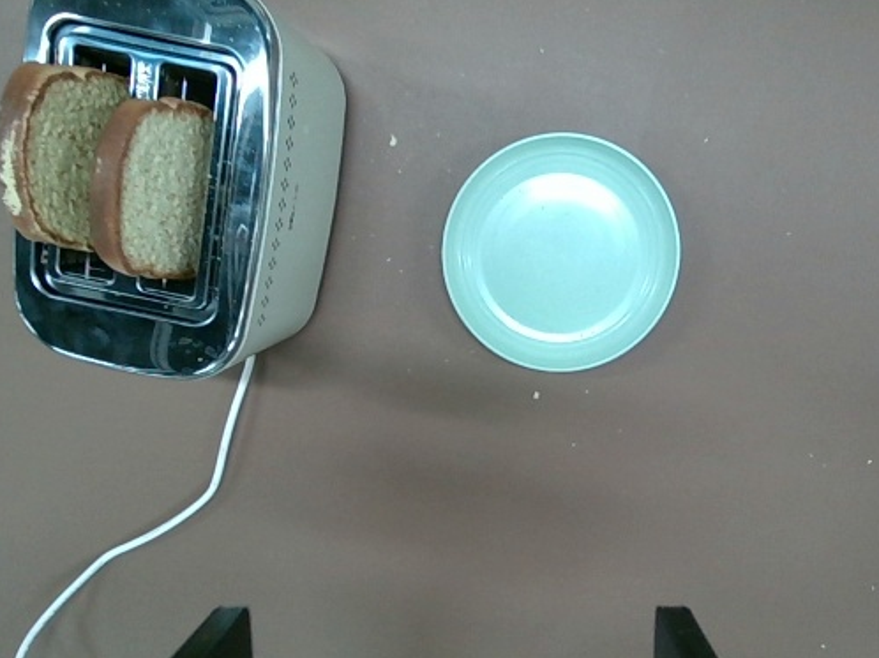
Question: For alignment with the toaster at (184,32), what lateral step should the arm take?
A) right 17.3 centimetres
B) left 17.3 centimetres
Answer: B) left 17.3 centimetres

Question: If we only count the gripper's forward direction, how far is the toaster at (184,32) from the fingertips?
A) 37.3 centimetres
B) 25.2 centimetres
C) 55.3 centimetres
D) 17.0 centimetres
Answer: B) 25.2 centimetres

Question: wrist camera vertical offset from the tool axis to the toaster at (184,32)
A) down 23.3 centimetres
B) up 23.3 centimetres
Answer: B) up 23.3 centimetres

